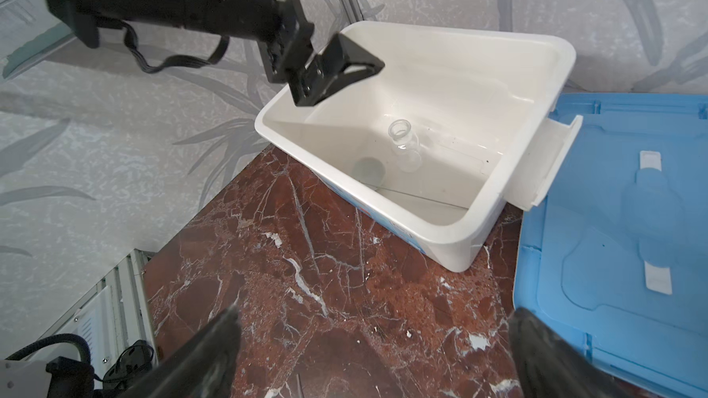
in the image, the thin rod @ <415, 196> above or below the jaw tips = above
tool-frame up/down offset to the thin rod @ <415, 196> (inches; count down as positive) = 5.6
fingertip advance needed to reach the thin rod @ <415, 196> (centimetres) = 29.3
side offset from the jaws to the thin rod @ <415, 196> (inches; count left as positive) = -2.9
